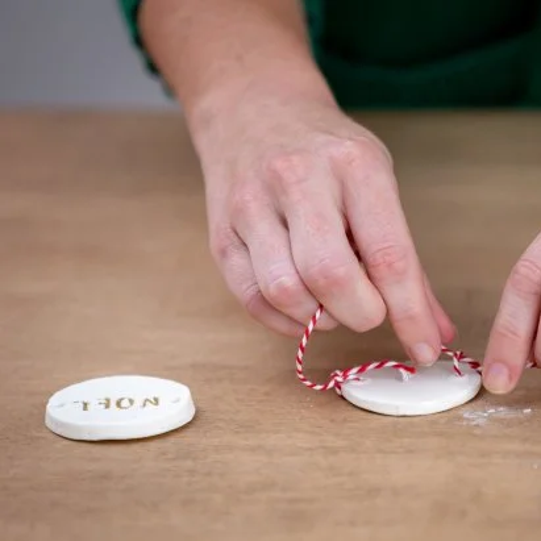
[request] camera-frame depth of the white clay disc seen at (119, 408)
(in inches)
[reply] I'd say 29.0in.
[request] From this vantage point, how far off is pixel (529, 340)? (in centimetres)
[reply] I'd estimate 75.8cm.
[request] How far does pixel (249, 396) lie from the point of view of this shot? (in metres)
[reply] Roughly 0.765m from the viewpoint.
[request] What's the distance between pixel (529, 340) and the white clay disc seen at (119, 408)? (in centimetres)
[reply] It's about 16.2cm.
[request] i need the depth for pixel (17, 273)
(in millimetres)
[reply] Depth: 904mm.
